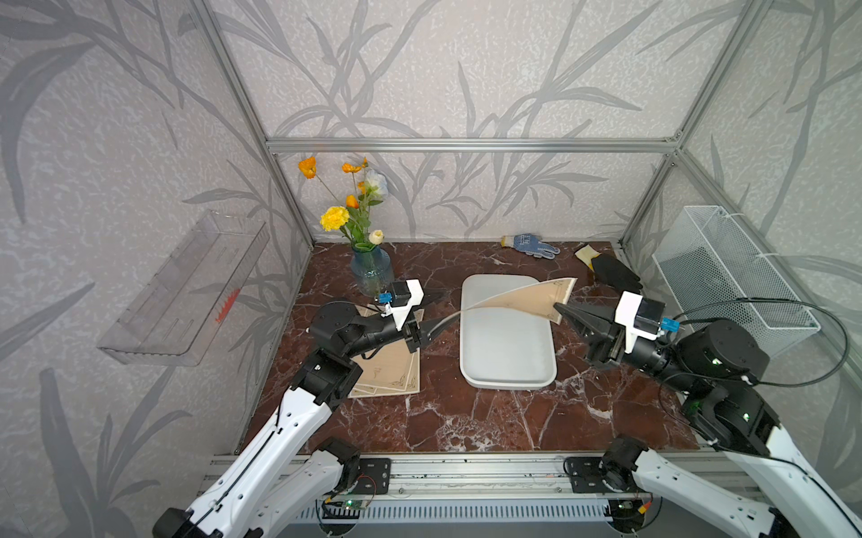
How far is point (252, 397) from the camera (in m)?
0.924
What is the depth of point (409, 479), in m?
0.761
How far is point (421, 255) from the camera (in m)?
1.195
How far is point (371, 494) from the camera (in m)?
0.723
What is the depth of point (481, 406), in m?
0.857
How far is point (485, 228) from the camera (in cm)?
124.0
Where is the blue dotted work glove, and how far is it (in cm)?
(529, 244), 120.6 cm
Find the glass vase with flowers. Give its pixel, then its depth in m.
(372, 272), 0.994 m
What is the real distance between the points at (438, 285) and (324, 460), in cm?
60.4
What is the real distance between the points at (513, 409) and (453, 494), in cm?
23.8
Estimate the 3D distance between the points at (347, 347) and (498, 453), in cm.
50.9
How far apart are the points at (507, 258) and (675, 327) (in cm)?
82.5
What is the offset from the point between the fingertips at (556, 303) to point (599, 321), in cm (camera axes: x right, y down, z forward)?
4.6, 2.0, -3.9
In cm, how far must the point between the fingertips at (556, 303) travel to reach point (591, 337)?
6.8
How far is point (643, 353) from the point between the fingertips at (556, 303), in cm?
12.7
